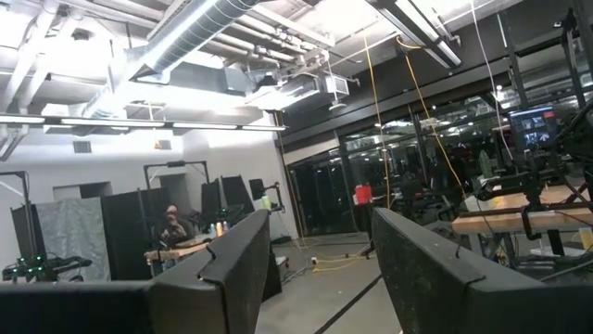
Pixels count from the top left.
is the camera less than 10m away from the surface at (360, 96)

Yes

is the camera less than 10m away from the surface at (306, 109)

Yes

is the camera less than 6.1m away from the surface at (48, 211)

Yes

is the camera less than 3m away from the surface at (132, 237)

No

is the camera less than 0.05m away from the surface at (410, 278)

No

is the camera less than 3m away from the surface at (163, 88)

No

